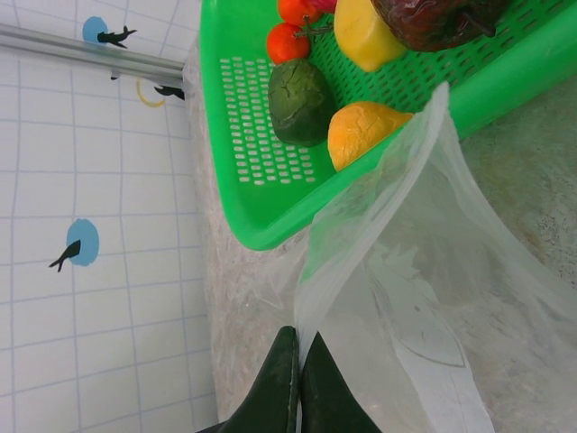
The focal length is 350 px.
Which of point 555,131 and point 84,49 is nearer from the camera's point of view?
point 555,131

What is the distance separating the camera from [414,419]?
0.246m

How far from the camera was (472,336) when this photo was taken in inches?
8.45

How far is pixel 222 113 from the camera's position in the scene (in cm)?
31.2

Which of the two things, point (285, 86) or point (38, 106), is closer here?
point (285, 86)

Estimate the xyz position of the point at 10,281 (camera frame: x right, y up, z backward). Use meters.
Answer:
(-0.444, -0.102, -0.550)

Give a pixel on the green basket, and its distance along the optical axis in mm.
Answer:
(262, 180), 305 mm

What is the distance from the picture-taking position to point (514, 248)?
193 mm

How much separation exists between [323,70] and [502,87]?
9.45 inches

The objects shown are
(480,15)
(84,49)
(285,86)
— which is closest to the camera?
(480,15)

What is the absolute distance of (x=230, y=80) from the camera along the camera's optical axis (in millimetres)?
326

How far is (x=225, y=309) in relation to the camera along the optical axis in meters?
0.560

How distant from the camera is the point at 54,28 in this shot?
2.103ft

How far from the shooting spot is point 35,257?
22.65 inches

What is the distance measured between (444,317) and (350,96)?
0.609 feet

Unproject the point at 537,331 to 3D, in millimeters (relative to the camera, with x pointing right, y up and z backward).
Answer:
(131, -61, -186)

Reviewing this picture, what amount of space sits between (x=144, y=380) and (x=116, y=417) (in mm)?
65

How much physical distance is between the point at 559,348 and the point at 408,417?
11.7 centimetres
